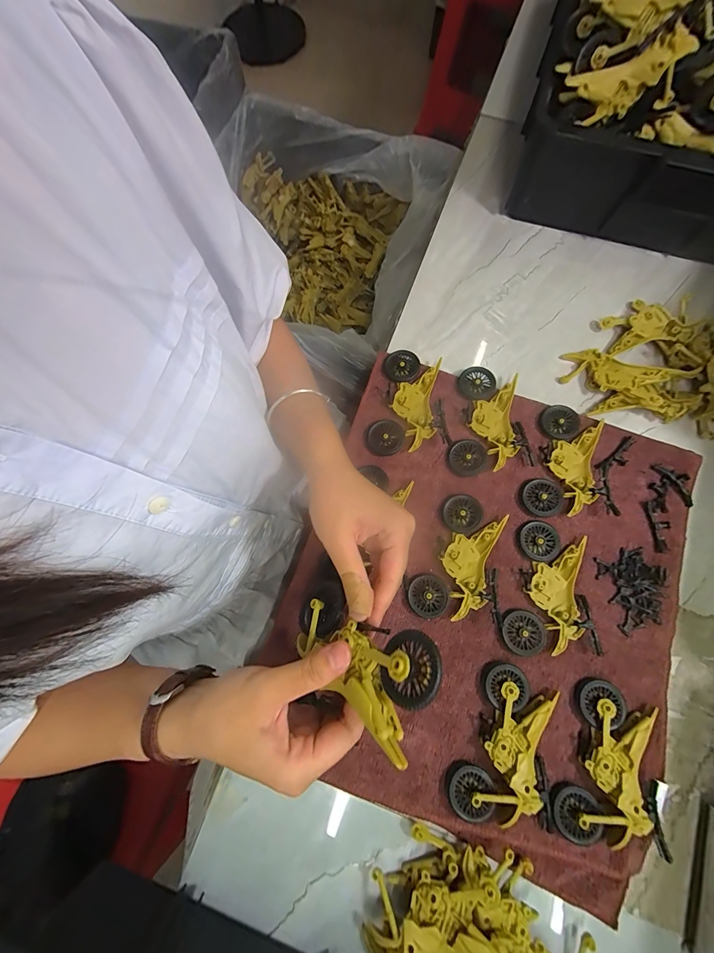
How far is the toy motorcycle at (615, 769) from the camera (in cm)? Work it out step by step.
Endpoints: (612, 700), (613, 851)
Real span ~ 12.1 cm
Apparent span = sqrt((613 - 612)**2 + (851 - 700)**2) = 151 px
Focal length ~ 340 px
Depth = focal length * real span / apparent span = 340 * 12.1 / 151 = 27.2 cm
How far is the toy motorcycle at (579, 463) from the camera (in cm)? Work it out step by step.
Endpoints: (541, 449), (618, 515)
Real span ~ 10.0 cm
Apparent span = sqrt((618 - 541)**2 + (515 - 449)**2) = 101 px
Depth = focal length * real span / apparent span = 340 * 10.0 / 101 = 33.7 cm
